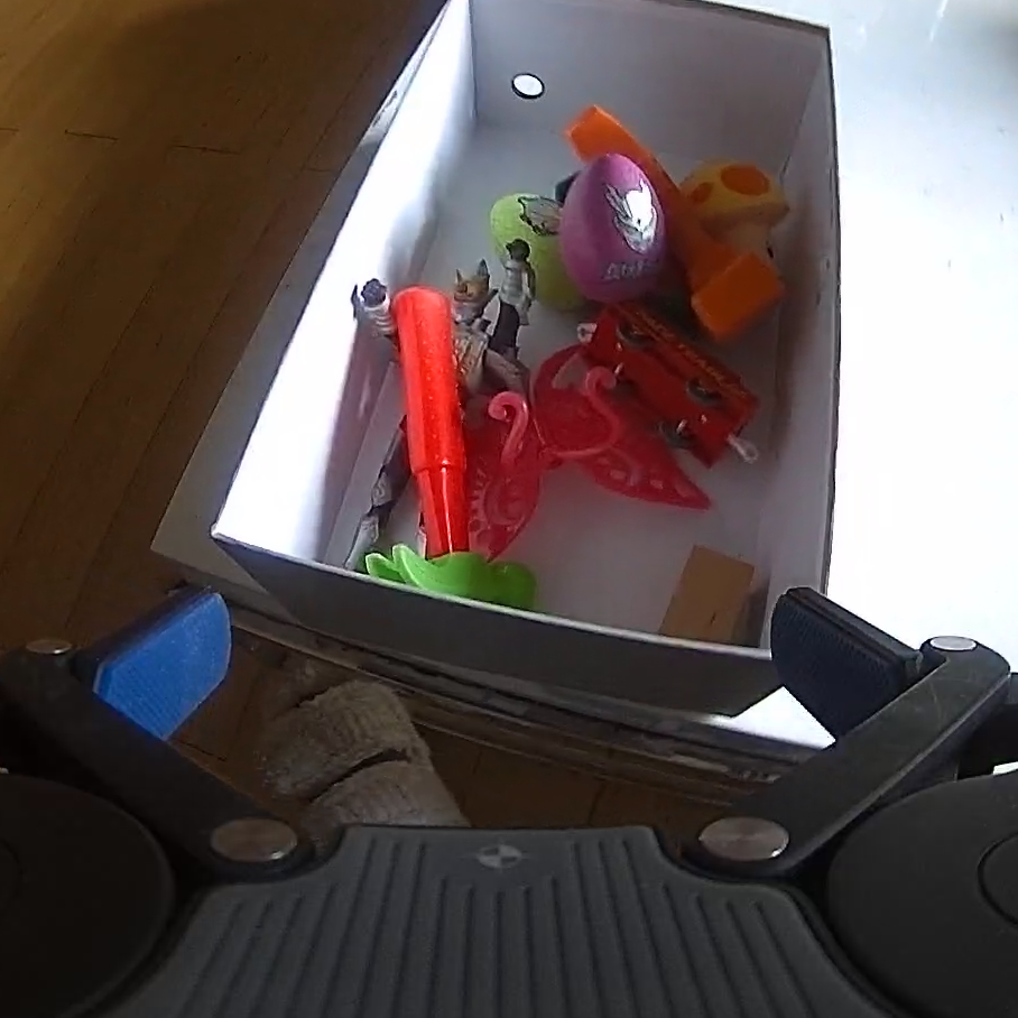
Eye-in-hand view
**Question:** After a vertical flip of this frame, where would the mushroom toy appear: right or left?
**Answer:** right

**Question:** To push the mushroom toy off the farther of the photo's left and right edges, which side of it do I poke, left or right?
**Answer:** right

